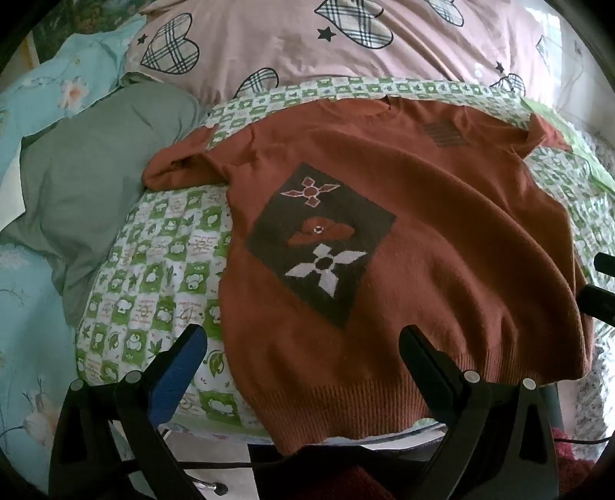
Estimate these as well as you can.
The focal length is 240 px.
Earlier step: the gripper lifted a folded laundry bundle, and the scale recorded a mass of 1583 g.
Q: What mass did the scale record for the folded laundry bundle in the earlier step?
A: The scale recorded a mass of 1583 g.
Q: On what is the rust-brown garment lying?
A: The rust-brown garment is lying on a green and white patterned sheet.
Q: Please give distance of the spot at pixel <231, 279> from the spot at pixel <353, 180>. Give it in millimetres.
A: The straight-line distance between the spot at pixel <231, 279> and the spot at pixel <353, 180> is 195 mm.
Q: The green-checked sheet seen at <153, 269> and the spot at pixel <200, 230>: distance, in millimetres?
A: The distance from the green-checked sheet seen at <153, 269> to the spot at pixel <200, 230> is 87 mm.
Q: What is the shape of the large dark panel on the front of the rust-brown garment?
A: The dark panel is diamond-shaped.
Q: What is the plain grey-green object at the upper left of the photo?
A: A pillow
